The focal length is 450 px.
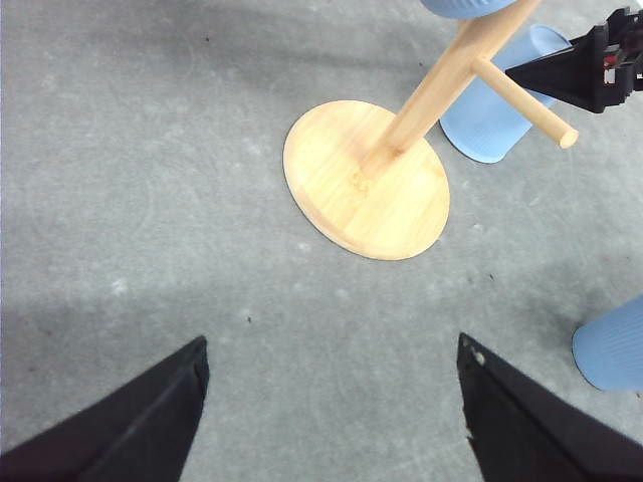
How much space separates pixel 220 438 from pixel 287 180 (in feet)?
0.617

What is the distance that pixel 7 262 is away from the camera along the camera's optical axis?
25.8 centimetres

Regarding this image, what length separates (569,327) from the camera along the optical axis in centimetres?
40.9

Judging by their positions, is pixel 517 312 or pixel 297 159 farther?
pixel 517 312

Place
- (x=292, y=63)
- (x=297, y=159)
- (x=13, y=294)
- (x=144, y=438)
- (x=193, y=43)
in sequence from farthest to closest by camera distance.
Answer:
(x=292, y=63)
(x=193, y=43)
(x=297, y=159)
(x=13, y=294)
(x=144, y=438)

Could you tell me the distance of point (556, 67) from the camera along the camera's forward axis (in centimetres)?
35.4

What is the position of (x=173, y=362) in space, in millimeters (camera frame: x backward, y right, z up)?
(-110, -39, -29)

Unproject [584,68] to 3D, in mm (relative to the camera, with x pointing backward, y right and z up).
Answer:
(-337, 183, 126)

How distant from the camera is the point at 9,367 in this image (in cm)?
23.8

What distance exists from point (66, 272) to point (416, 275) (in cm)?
24.4

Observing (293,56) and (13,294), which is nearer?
(13,294)

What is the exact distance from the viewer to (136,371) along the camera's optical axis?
10.24 inches

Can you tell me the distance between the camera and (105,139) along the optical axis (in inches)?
12.38

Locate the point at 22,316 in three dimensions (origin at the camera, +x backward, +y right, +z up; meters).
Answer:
(-0.250, -0.170, -0.042)

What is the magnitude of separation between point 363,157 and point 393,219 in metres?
0.061

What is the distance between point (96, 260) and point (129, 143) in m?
0.091

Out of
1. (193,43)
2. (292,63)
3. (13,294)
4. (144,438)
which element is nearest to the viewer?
(144,438)

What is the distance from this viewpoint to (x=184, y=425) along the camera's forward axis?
0.348 ft

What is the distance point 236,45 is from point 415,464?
1.182 feet

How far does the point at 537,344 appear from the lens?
1.268ft

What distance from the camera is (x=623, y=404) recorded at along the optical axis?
1.295ft

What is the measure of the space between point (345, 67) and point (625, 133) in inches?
16.19
